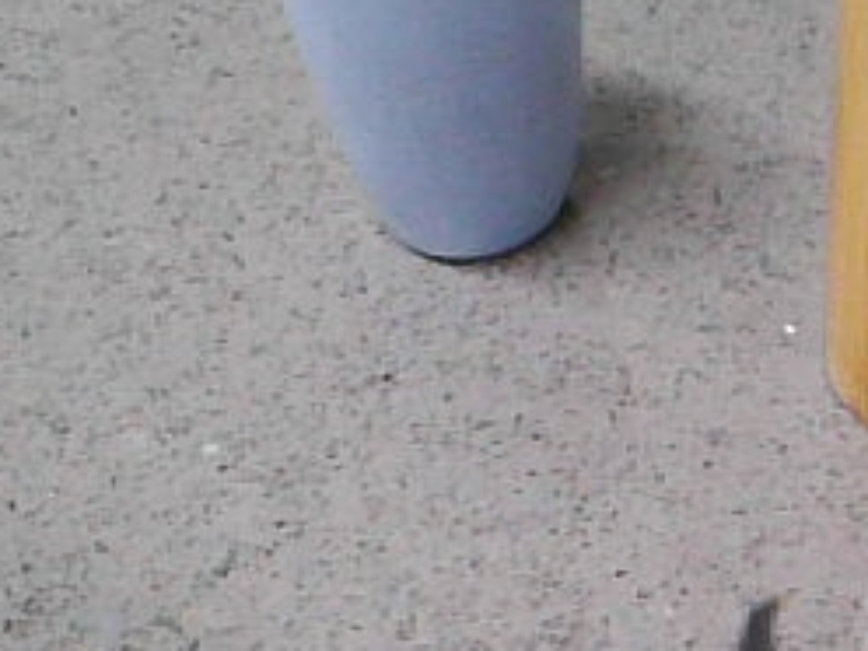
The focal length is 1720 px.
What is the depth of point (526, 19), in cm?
41.1
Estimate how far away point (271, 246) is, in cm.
47.9
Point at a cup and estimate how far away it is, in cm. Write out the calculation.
Pixel: (428, 19)
Edges: (295, 27), (579, 19)
Size in the image = sqrt((579 - 295)^2 + (27 - 19)^2) = 284 px
Real size: about 6.9 cm
Distance from the camera = focal length * real size / size in the image = 1720 * 6.9 / 284 = 41.8 cm
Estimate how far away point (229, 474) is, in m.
0.423
